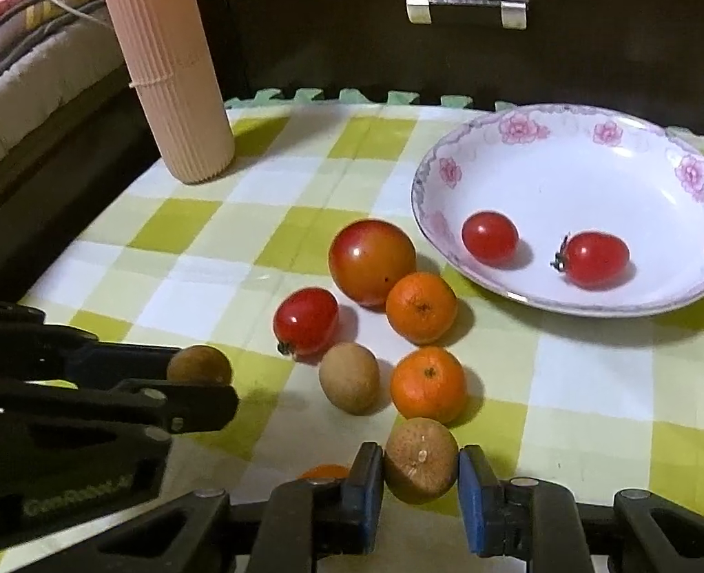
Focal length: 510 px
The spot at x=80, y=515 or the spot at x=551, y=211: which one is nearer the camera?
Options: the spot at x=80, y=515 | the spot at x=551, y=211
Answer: the spot at x=80, y=515
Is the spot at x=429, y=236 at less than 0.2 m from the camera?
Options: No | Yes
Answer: No
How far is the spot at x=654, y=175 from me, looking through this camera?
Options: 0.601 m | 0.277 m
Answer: 0.277 m
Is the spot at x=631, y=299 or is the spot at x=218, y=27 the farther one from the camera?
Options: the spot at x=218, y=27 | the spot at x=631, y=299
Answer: the spot at x=218, y=27
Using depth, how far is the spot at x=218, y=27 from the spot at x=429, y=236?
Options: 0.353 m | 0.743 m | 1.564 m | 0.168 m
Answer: 0.353 m
